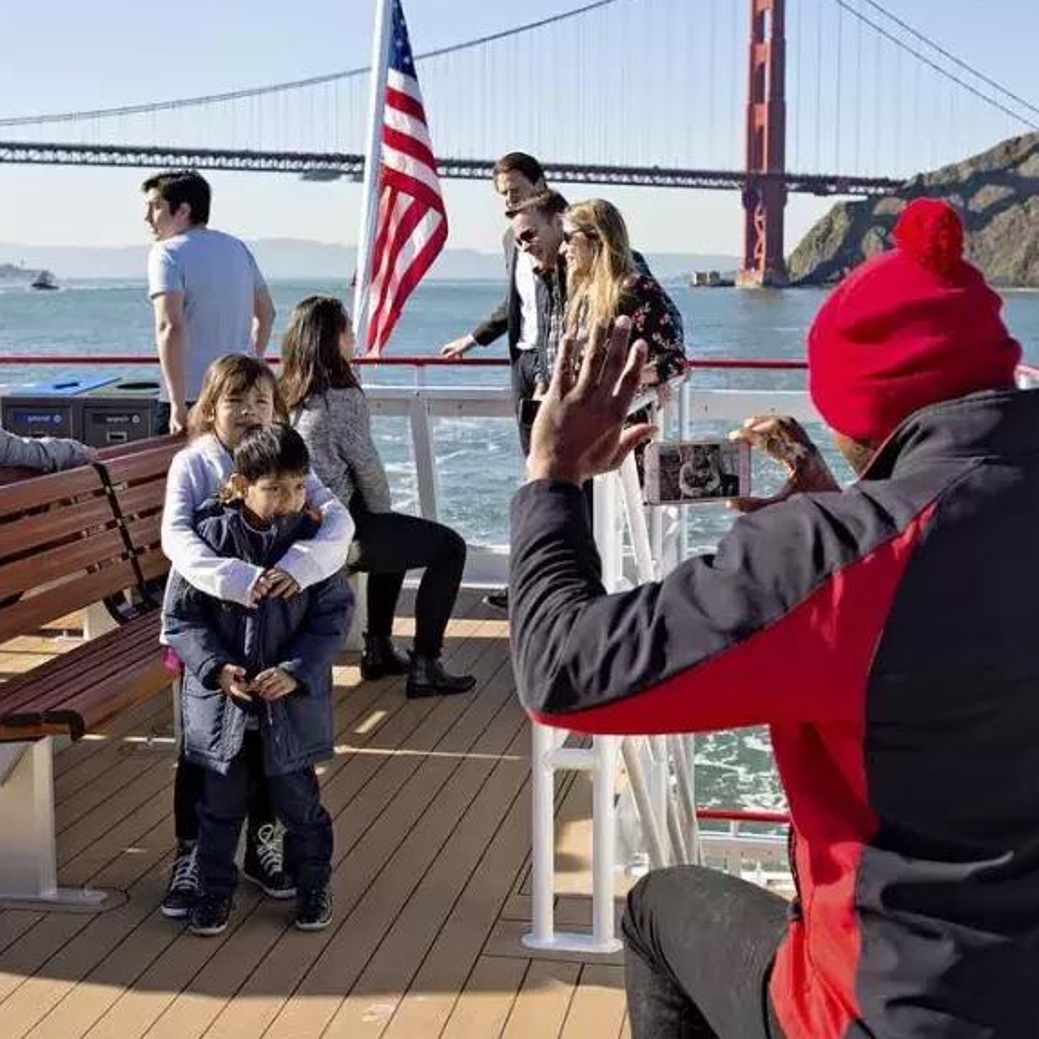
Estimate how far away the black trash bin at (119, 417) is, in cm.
535.5
